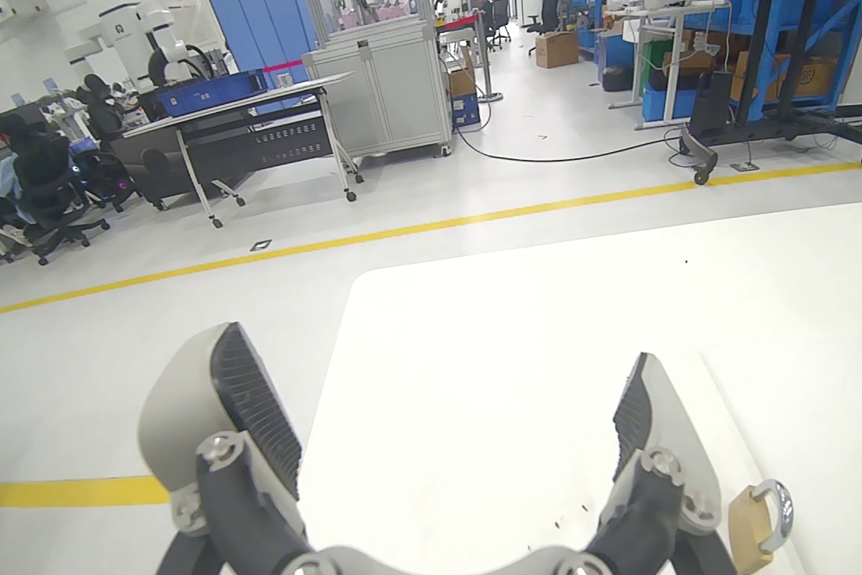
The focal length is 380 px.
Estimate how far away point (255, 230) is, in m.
2.667
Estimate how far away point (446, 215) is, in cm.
233.1
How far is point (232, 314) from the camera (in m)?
1.908
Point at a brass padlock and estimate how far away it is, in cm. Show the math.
Pixel: (754, 537)
Opposite edges: (759, 484), (763, 566)
Size in pixels = √((763 - 759)² + (566 - 484)²) = 82 px
True size ≈ 4.6 cm
Distance from the camera = focal length · true size / size in pixels = 380 · 4.6 / 82 = 21.3 cm
